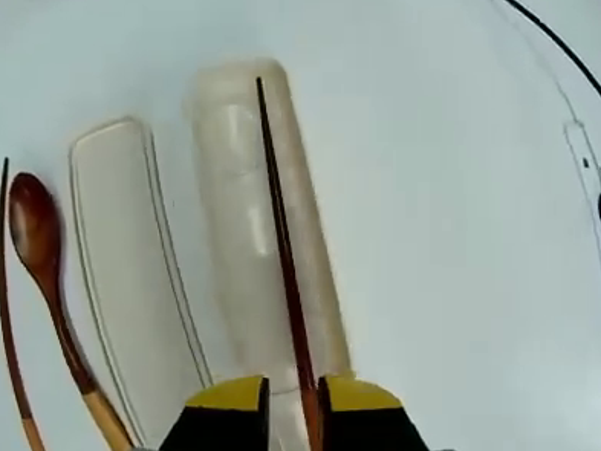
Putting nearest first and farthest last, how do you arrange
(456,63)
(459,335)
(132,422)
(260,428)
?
(260,428) < (132,422) < (459,335) < (456,63)

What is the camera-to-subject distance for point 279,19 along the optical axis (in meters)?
0.192

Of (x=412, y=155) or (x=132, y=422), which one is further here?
(x=412, y=155)

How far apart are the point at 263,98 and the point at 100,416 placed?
207mm

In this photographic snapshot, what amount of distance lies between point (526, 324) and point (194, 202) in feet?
0.770

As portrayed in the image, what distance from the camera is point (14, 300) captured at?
5.48 inches

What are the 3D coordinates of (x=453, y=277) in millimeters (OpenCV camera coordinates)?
(93, 31, 179)

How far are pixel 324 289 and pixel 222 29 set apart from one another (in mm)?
178

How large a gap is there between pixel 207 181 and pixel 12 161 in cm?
14.7

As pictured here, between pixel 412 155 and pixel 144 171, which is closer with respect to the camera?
pixel 144 171

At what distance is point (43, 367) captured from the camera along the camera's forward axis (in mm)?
136

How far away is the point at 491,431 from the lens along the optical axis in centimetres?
16.8

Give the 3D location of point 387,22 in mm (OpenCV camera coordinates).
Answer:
(67, -154, 204)

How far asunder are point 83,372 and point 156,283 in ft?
0.234

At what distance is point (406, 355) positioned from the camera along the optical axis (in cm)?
16.8

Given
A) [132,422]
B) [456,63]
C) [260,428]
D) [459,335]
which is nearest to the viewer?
[260,428]

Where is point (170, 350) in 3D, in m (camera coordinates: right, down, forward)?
(-0.067, 0.065, 0.150)

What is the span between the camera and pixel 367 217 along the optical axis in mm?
177

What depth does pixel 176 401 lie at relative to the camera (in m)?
0.146

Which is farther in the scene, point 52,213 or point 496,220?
point 496,220

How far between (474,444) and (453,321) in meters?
0.101

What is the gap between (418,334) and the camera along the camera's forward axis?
171 mm

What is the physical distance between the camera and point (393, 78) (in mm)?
195
